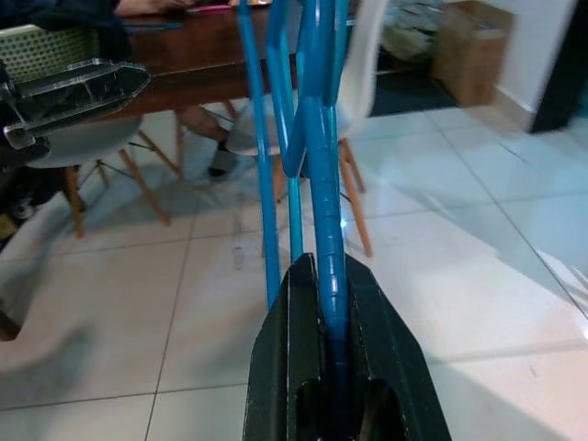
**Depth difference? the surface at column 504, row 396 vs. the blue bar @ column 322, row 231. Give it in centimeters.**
69.0 centimetres

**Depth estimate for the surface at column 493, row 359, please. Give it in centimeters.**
82.6 centimetres

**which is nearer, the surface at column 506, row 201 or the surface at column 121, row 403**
the surface at column 121, row 403

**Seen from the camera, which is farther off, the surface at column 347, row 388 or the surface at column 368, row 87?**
the surface at column 368, row 87

